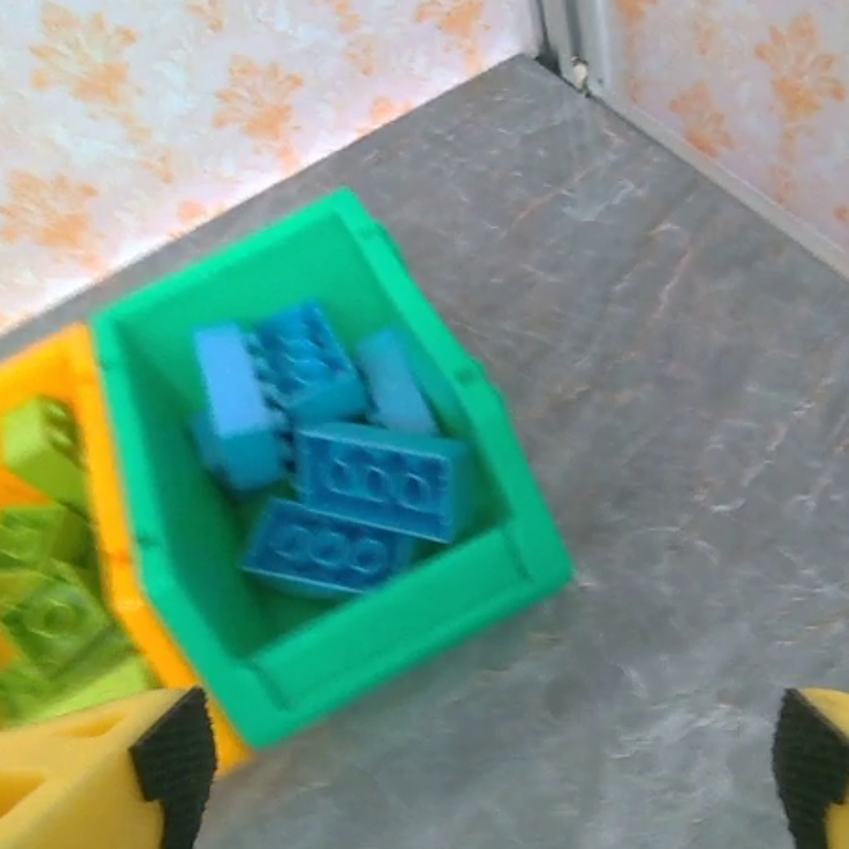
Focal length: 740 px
Q: Depth to the blue lego at (400, 410), please. Give it in inches. No need to be exact.
A: 12 inches.
Q: Depth to the green container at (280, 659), please. Give it in inches. No need to be exact.
A: 9 inches.
Q: Depth to the blue brick at (372, 476), please. Give it in inches. No need to be exact.
A: 11 inches.
Q: Give the lateral move that would center the gripper on the green container. Give it in inches. No need to be exact.
A: 3 inches left.
Q: So is the blue brick at (372, 476) left of the fingers, or right of them?
A: Left.
Q: Is the blue lego at (400, 410) sitting left or right of the fingertips?
A: Left.
